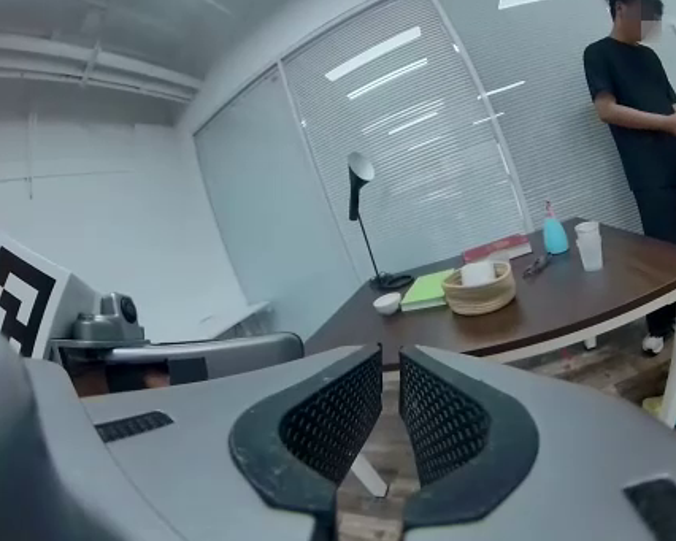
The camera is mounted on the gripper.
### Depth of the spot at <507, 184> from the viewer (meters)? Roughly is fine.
Somewhere near 0.99 meters.

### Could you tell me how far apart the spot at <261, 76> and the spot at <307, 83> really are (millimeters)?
Approximately 430 millimeters.

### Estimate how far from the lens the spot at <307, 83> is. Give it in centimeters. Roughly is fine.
The camera is 129 centimeters from the spot at <307, 83>.

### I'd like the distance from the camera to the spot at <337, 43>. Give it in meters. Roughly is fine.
About 1.12 meters from the camera.

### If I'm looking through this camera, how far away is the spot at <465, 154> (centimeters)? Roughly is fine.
Close to 104 centimeters.

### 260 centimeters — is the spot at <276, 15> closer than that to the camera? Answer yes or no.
yes

